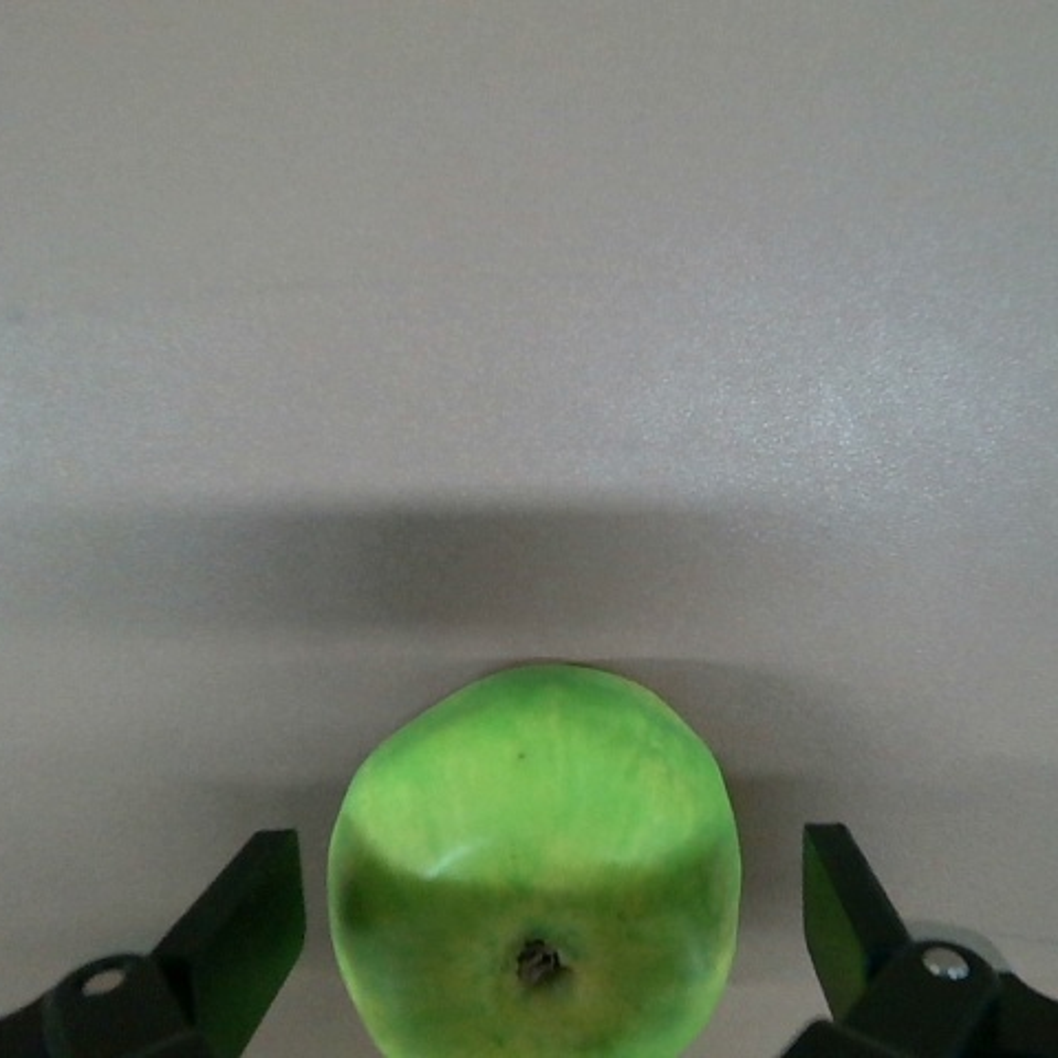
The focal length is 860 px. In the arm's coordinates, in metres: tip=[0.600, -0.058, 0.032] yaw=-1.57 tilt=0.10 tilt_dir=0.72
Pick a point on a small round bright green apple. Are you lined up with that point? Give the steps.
Small round bright green apple: at (538, 867)
Spot straight below the gripper: (553, 843)
Offset right in the image ≈ 0.001 m
Offset up in the image ≈ 0.006 m (measured parallel to the ground, though from here the point appears below the landing spot)
Image right, in the arm's axes = (cos(yaw), sin(yaw)) = (cos(-1.57), sin(-1.57)) = (0.001, -1.000)
Image up, in the arm's axes = (-sin(yaw), cos(yaw)) = (1.000, 0.001)
Move = offset right × image right + offset up × image up = 0.001 × (0.001, -1.000) + 0.006 × (1.000, 0.001) = (0.006, -0.001) m
New position = tip + move = (0.600, -0.058) + (0.006, -0.001) = (0.606, -0.059) m
Length of the move = √(0.006² + (-0.001)²) = 0.006 m
Lined up (within 0.02 m)? 0.006 < 0.02, so yes
